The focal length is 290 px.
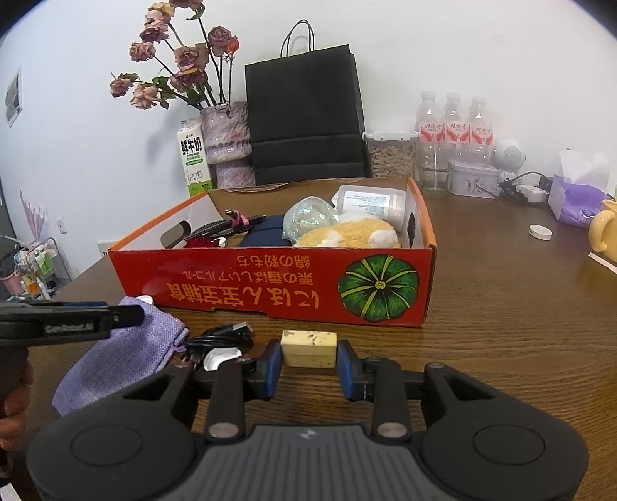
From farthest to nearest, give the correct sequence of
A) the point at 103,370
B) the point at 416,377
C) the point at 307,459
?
the point at 103,370 > the point at 416,377 > the point at 307,459

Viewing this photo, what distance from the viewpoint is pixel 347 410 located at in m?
0.165

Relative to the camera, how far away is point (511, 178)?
1.706ft

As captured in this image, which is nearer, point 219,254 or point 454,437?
point 454,437

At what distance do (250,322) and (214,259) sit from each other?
0.065 meters

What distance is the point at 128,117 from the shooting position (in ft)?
2.480

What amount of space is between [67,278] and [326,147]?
183.9 cm

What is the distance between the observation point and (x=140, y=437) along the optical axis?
0.154 feet

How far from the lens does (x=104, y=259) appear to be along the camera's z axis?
1.504 feet

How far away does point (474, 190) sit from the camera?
50.4 centimetres

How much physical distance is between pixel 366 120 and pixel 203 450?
28.38 inches

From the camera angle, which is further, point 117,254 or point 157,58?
point 157,58

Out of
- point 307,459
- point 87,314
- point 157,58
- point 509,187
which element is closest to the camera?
point 307,459

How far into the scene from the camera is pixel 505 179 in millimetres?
508

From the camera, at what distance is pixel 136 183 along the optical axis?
2.924 feet

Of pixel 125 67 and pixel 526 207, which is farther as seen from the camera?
pixel 125 67

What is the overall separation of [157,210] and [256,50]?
2.128ft

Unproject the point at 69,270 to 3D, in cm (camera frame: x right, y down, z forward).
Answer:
(-153.8, -4.9, 135.9)

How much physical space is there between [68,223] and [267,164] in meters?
1.326

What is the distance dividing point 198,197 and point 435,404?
17.79 inches

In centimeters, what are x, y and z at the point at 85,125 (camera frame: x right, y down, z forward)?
(-95.0, -64.7, 80.0)

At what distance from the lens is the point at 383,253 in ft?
0.623

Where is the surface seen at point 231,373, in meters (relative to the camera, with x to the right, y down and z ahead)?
(-0.025, 0.030, 0.085)
